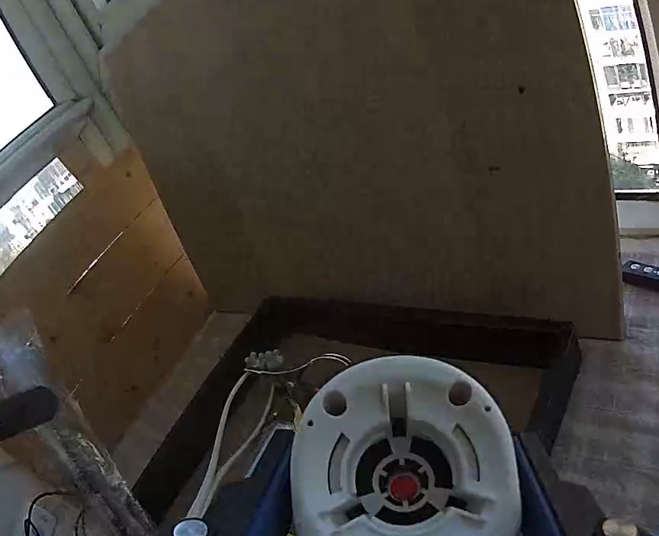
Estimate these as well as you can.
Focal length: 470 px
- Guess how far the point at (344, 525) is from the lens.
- 0.087 metres
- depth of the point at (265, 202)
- 0.497 metres
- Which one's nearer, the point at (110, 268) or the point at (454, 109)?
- The point at (454, 109)
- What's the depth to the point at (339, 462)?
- 0.095 metres
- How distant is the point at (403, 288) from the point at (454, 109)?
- 0.183 metres
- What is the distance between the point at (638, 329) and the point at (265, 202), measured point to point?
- 0.383 metres
